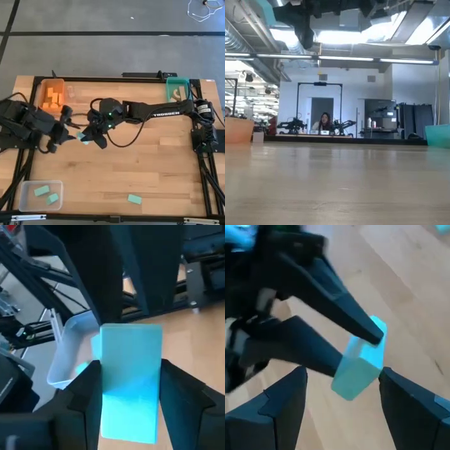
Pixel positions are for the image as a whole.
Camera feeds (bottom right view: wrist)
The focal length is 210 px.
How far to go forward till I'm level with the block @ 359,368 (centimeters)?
0.7cm
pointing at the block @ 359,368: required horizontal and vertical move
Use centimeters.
Right: 1.0cm, up: 0.2cm
